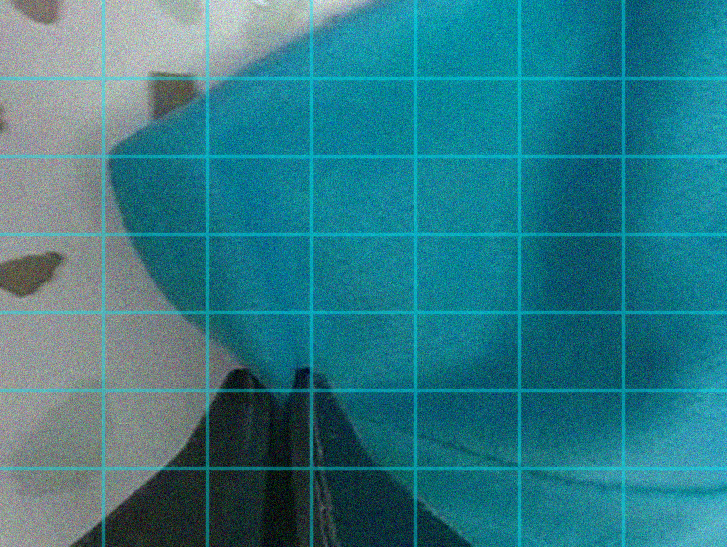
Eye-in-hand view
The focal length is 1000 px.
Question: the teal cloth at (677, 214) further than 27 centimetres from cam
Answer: nope

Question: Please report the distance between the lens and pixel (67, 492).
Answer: about 15.2 centimetres

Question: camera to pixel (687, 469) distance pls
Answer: about 14.8 centimetres

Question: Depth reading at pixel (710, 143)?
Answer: about 12.7 centimetres

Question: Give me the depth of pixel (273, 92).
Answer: about 13.2 centimetres

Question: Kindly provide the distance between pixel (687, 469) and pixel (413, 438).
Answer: about 4.0 centimetres

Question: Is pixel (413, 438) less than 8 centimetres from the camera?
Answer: nope

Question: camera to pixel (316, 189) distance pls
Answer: about 13.8 centimetres

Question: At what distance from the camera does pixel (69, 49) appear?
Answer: about 13.3 centimetres

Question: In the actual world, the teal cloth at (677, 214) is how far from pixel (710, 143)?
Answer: about 1.0 centimetres

